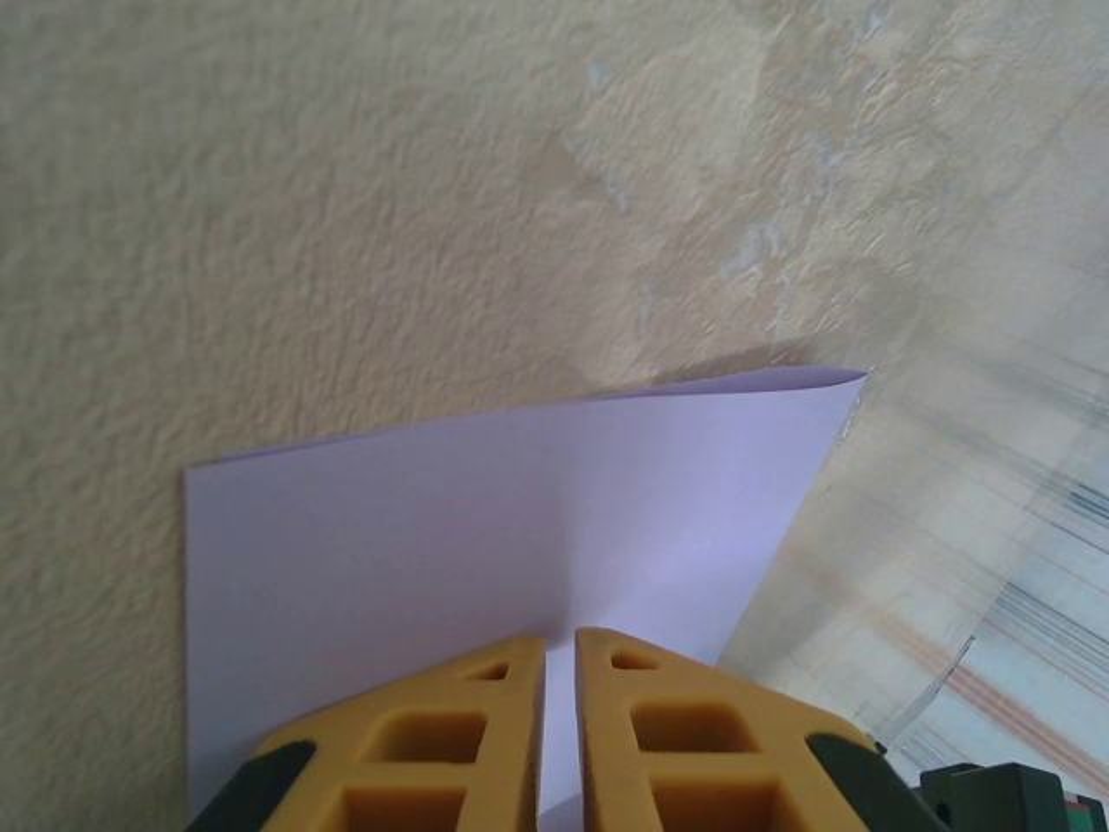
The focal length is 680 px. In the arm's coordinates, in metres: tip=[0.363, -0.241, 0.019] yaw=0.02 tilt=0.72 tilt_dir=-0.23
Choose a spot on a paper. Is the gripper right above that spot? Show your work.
Paper: at (356, 562)
Where the gripper would land: (551, 656)
Gap right in the image: about -0.023 m
Gap up in the image: about 0.034 m
Image right, in the arm's axes = (cos(yaw), sin(yaw)) = (cos(0.02), sin(0.02)) = (1.000, 0.020)
Image up, in the arm's axes = (-sin(yaw), cos(yaw)) = (-0.020, 1.000)
Move = gap right * image right + gap up * image up = -0.023 * (1.000, 0.020) + 0.034 * (-0.020, 1.000) = (-0.024, 0.034) m
New position = tip + move = (0.363, -0.241) + (-0.024, 0.034) = (0.339, -0.207) m
Distance to move = sqrt((-0.024)^2 + 0.034^2) = 0.042 m
Lined up (within 0.02 m)? 0.042 >= 0.02, so no
